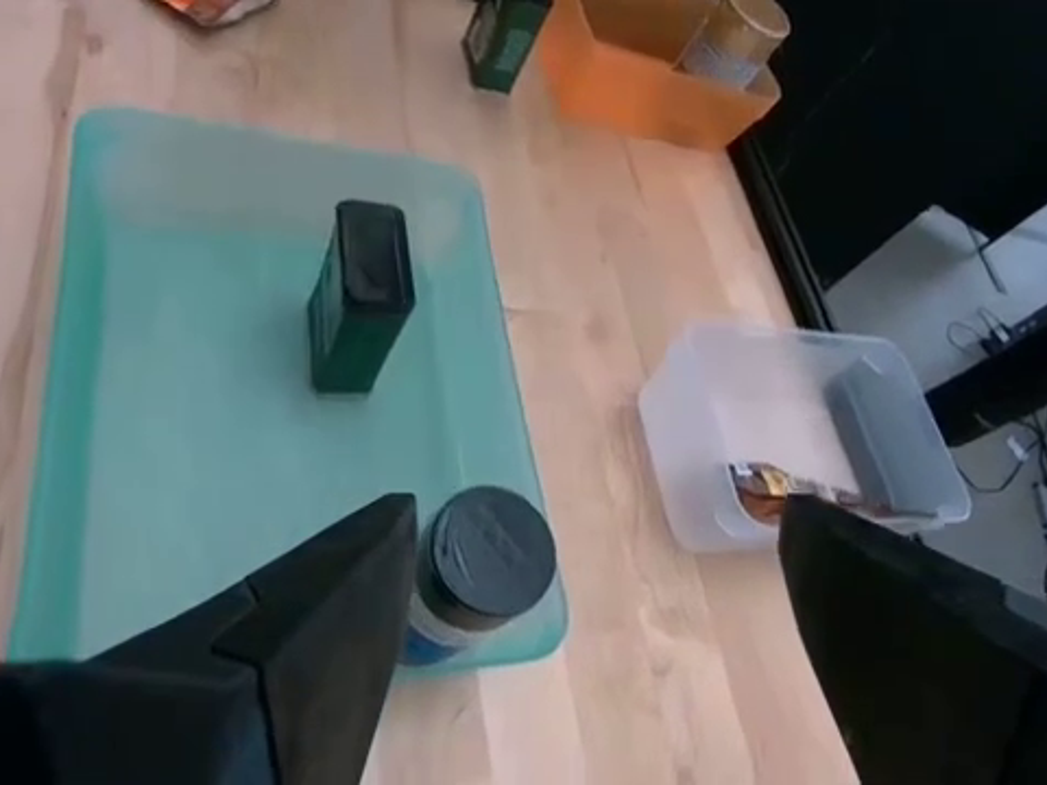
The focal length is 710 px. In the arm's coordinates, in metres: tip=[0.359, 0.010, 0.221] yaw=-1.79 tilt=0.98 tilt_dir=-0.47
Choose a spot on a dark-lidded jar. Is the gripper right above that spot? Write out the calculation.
Dark-lidded jar: pixel (480, 561)
Going straight down, the gripper lands at: (356, 723)
Gap right in the picture ≈ 0.016 m
Gap up in the picture ≈ 0.033 m
Picture right, in the arm's axes = (cos(yaw), sin(yaw)) = (cos(-1.79), sin(-1.79)) = (-0.217, -0.976)
Picture up, in the arm's axes = (-sin(yaw), cos(yaw)) = (0.976, -0.217)
Move = gap right × picture right + gap up × picture up = 0.016 × (-0.217, -0.976) + 0.033 × (0.976, -0.217) = (0.029, -0.023) m
New position = tip + move = (0.359, 0.010) + (0.029, -0.023) = (0.388, -0.013) m
Distance to move = √(0.029² + (-0.023)²) = 0.037 m
Lined up (within 0.02 m)? 0.037 ≥ 0.02, so no
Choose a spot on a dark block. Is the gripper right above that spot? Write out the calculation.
Dark block: pixel (363, 295)
Going straight down, the gripper lands at: (356, 723)
Gap right in the picture ≈ -0.032 m
Gap up in the picture ≈ 0.150 m
Picture right, in the arm's axes = (cos(yaw), sin(yaw)) = (cos(-1.79), sin(-1.79)) = (-0.217, -0.976)
Picture up, in the arm's axes = (-sin(yaw), cos(yaw)) = (0.976, -0.217)
Move = gap right × picture right + gap up × picture up = -0.032 × (-0.217, -0.976) + 0.150 × (0.976, -0.217) = (0.153, -0.001) m
New position = tip + move = (0.359, 0.010) + (0.153, -0.001) = (0.512, 0.009) m
Distance to move = √(0.153² + (-0.001)²) = 0.153 m
Lined up (within 0.02 m)? 0.153 ≥ 0.02, so no
